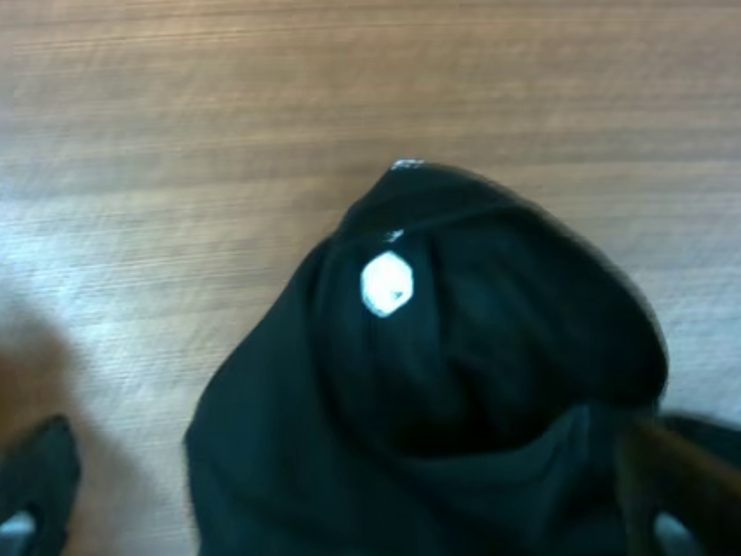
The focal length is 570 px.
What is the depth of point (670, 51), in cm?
22.4
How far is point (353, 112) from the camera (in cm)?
21.4
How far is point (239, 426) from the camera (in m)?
0.195
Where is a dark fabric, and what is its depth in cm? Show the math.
Pixel: (400, 433)
Edges: (225, 361), (665, 361)
Span in the image = 665 - 225 = 440 px
Physical span: about 16.0 cm
Depth = focal length * physical span / span in the image = 570 * 16.0 / 440 = 20.7 cm
